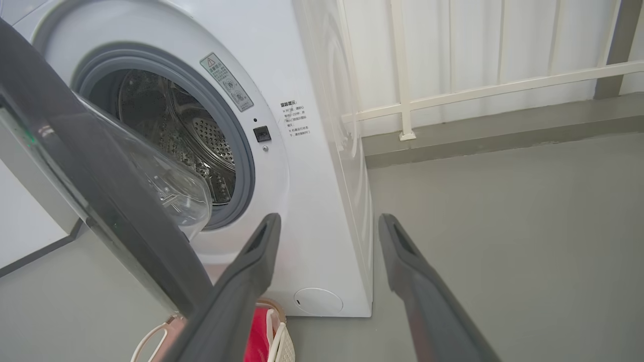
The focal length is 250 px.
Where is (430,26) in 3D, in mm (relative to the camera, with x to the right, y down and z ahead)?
(397, -594, 906)

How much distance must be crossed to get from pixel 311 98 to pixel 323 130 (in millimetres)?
44

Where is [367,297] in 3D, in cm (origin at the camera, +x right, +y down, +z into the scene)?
(8.1, 22.0, 47.1)

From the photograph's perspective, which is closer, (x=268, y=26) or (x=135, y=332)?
(x=268, y=26)

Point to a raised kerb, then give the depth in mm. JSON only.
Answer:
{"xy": [502, 136], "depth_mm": 988}

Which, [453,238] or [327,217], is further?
[453,238]

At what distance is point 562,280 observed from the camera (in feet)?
1.56

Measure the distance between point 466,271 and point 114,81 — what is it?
2.538ft

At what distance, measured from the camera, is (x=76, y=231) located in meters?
1.25

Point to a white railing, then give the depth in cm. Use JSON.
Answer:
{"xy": [478, 90], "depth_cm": 98.3}

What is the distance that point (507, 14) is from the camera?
0.85 metres

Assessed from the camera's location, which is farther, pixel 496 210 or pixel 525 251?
pixel 496 210

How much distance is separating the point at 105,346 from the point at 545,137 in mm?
1632

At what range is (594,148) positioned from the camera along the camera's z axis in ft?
2.82

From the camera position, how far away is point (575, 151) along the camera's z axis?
87.0cm

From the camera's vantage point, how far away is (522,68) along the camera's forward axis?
0.94 meters

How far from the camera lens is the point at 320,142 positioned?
12.75 inches

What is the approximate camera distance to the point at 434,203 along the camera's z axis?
798mm

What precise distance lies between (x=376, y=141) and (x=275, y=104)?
845mm
